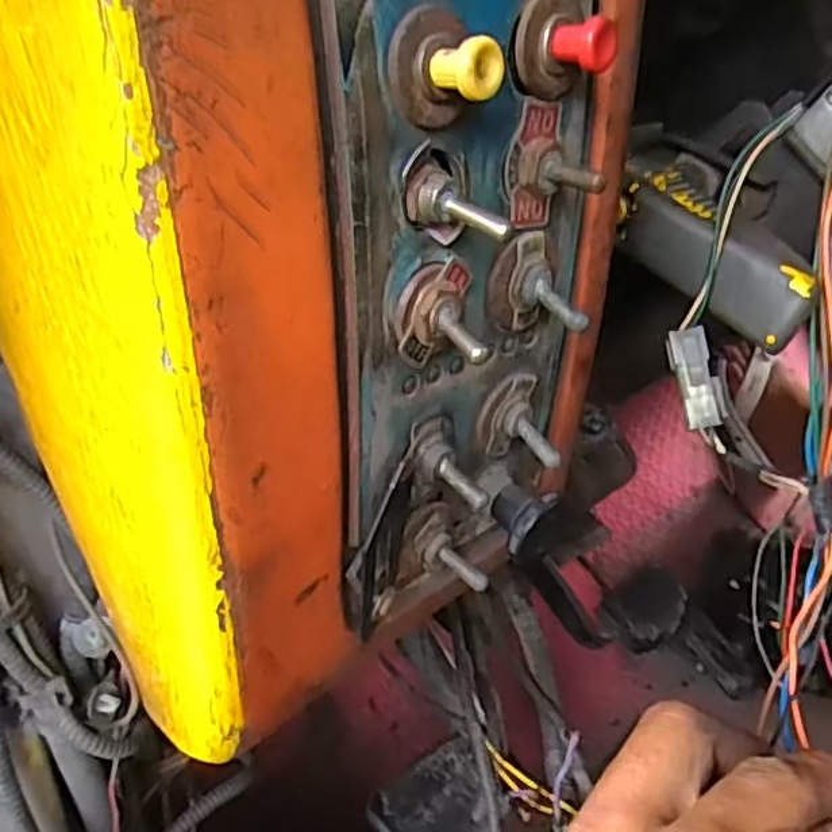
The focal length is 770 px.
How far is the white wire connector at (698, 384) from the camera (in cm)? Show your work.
Edges: (681, 329), (710, 429)
True size ≈ 3.6 cm
Apparent size = √((710 − 681)² + (429 − 329)²) = 104 px
Distance from the camera = focal length × true size ÷ apparent size = 770 × 3.6 ÷ 104 = 26.7 cm
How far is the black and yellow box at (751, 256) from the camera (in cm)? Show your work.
Edges: (626, 183), (810, 312)
True size ≈ 8.1 cm
Apparent size = √((810 − 626)² + (312 − 183)²) = 225 px
Distance from the camera = focal length × true size ÷ apparent size = 770 × 8.1 ÷ 225 = 27.7 cm
